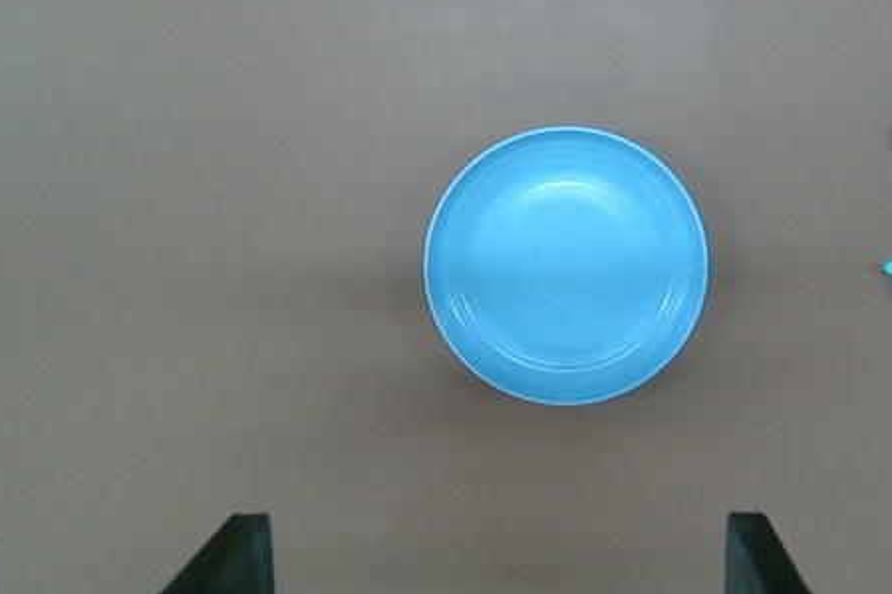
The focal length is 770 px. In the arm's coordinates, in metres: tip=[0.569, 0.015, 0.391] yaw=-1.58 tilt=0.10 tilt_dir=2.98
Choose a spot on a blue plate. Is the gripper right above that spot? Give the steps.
Blue plate: pixel (565, 245)
Spot straight below the gripper: (544, 226)
Offset right in the image ≈ 0.015 m
Offset up in the image ≈ -0.015 m
Image right, in the arm's axes = (cos(yaw), sin(yaw)) = (cos(-1.58), sin(-1.58)) = (-0.009, -1.000)
Image up, in the arm's axes = (-sin(yaw), cos(yaw)) = (1.000, -0.009)
Move = offset right × image right + offset up × image up = 0.015 × (-0.009, -1.000) + (-0.015) × (1.000, -0.009) = (-0.015, -0.015) m
Target = tip + move = (0.569, 0.015) + (-0.015, -0.015) = (0.554, 0.000) m
Length of the move = √((-0.015)² + (-0.015)²) = 0.021 m
Lined up (within 0.02 m)? 0.021 ≥ 0.02, so no
